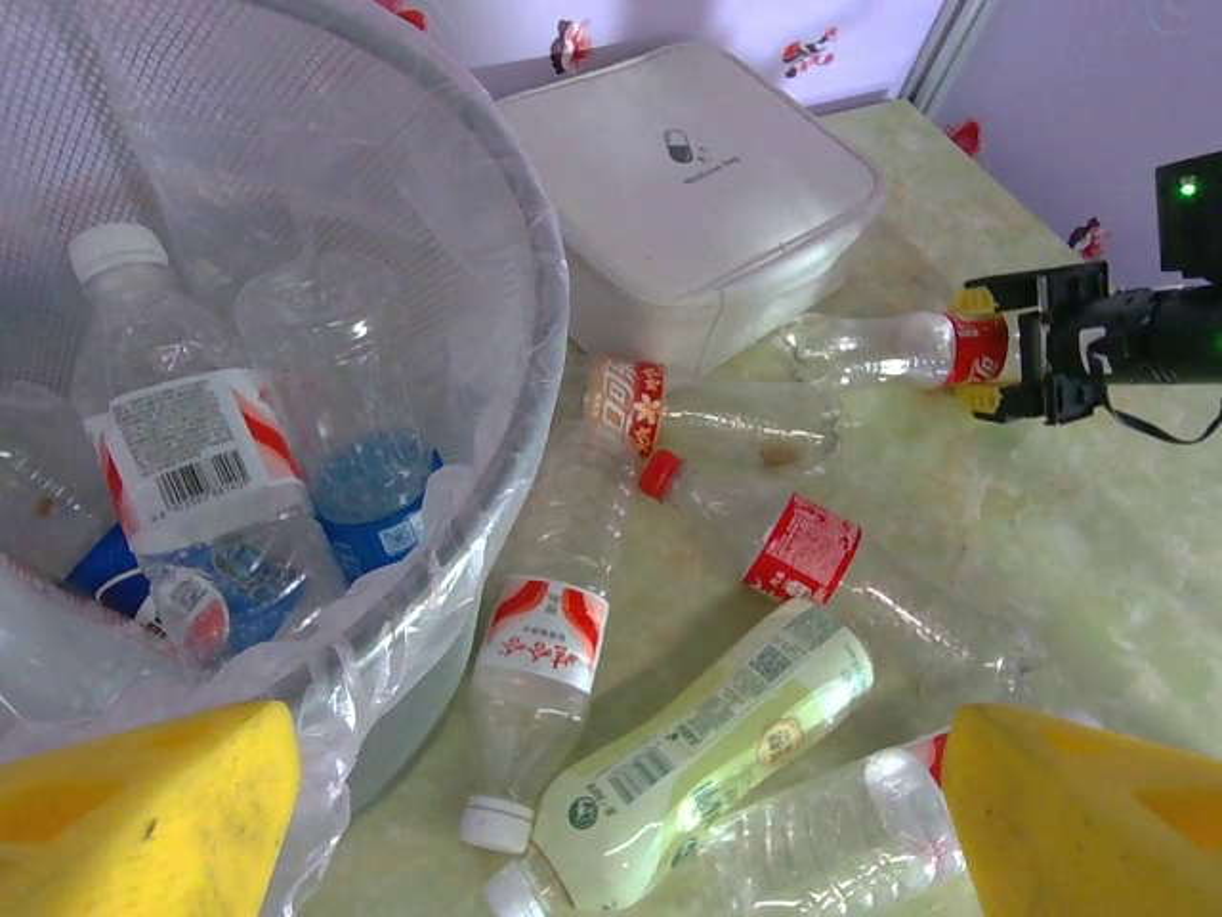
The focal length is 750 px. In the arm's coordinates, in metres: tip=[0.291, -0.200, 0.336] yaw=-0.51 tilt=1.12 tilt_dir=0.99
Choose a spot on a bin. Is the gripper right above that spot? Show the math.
Bin: at (545, 287)
Going straight down, the gripper lands at: (518, 887)
Error right in the image: about -0.014 m (measured in the arm's xy plane; from this camera angle, the point appears right of the landing spot)
Error up in the image: about 0.116 m
Image right, in the arm's axes = (cos(yaw), sin(yaw)) = (cos(-0.51), sin(-0.51)) = (0.873, -0.488)
Image up, in the arm's axes = (-sin(yaw), cos(yaw)) = (0.488, 0.873)
Move = error right * image right + error up * image up = -0.014 * (0.873, -0.488) + 0.116 * (0.488, 0.873) = (0.044, 0.108) m
Target = tip + move = (0.291, -0.200) + (0.044, 0.108) = (0.335, -0.092) m
Distance to move = sqrt(0.044^2 + 0.108^2) = 0.117 m
Lined up (within 0.02 m)? 0.117 >= 0.02, so no
